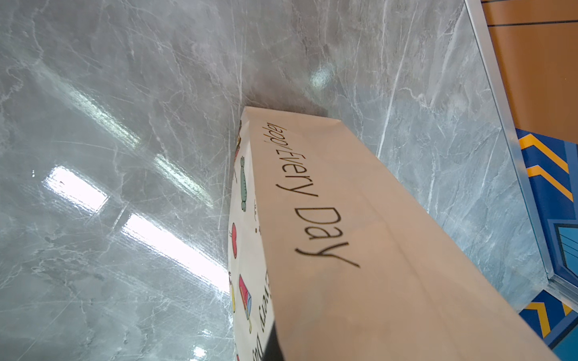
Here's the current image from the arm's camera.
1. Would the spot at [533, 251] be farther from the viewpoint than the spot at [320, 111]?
Yes
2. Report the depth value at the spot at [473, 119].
16.2 in
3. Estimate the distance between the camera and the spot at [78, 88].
9.5 in
